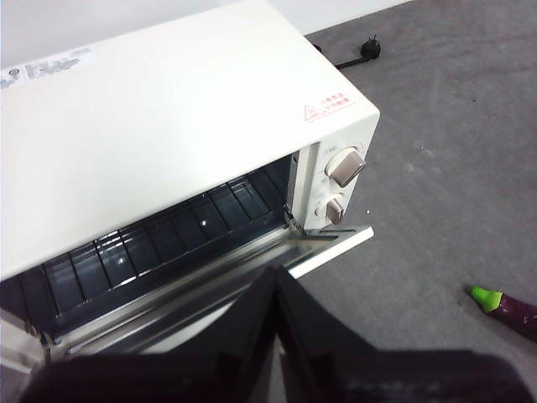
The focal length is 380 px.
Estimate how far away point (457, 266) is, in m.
0.47
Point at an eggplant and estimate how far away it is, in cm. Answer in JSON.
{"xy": [513, 312], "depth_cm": 41.5}
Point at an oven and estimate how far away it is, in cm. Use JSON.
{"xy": [183, 155], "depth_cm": 28.3}
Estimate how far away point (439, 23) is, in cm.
75.6
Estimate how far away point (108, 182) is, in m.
0.27
